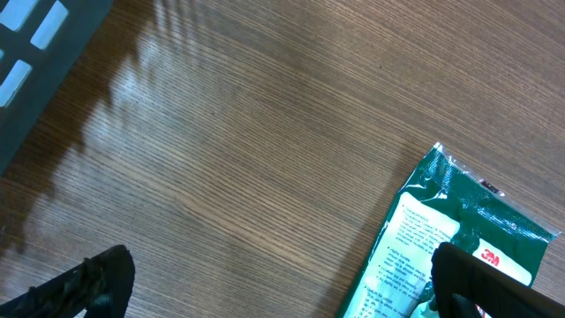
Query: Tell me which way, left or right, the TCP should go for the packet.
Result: right
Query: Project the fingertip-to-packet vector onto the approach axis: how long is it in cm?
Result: 11.8
